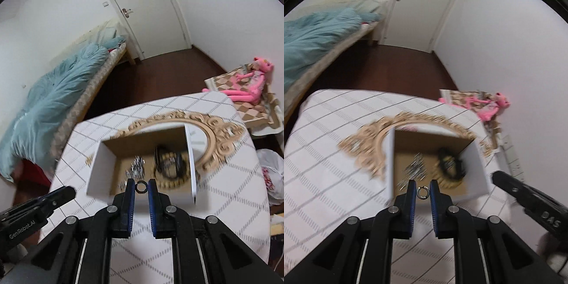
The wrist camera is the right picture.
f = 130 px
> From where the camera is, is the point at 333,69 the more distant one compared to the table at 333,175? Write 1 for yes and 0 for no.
1
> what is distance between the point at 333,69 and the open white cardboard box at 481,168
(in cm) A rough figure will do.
About 159 cm
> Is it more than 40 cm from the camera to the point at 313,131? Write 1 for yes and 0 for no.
0
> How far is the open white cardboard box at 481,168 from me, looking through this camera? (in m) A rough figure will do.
About 0.25 m
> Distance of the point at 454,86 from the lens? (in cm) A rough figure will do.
About 140 cm
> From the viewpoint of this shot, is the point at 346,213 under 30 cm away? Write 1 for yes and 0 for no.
1
